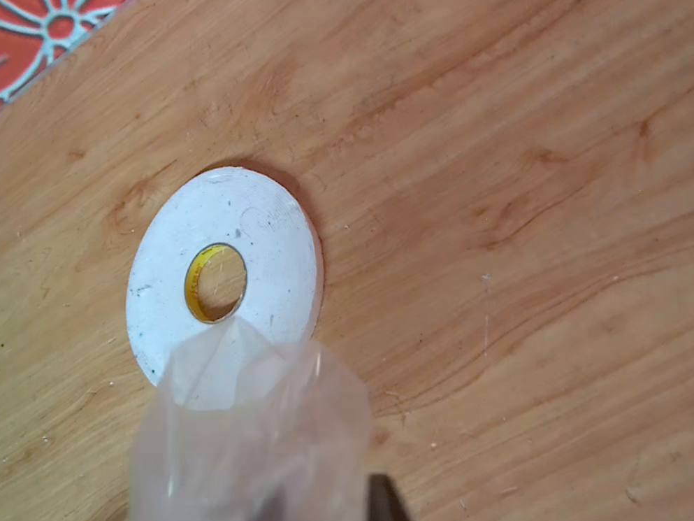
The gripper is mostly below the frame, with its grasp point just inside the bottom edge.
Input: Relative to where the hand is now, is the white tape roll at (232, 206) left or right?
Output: left
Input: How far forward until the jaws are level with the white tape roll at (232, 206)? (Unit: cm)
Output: approximately 18.0 cm
